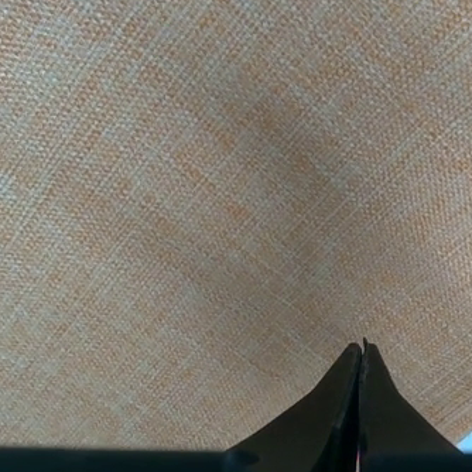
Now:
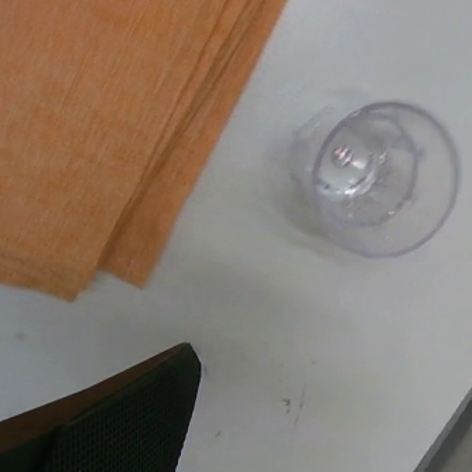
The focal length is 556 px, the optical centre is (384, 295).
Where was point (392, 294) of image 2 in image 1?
out of view
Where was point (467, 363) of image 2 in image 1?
out of view
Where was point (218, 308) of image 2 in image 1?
out of view
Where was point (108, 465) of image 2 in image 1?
on the gripper
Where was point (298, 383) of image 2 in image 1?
out of view
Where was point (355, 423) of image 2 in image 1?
out of view
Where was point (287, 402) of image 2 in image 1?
out of view
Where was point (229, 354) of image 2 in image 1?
out of view
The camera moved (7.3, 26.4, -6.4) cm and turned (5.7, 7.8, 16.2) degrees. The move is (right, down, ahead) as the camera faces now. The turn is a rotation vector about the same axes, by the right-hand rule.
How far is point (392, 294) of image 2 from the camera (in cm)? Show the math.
In image 1: out of view, so can't triangulate
Depth ≈ 42.5 cm
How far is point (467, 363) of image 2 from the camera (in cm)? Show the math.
In image 1: out of view, so can't triangulate
Depth ≈ 47.9 cm
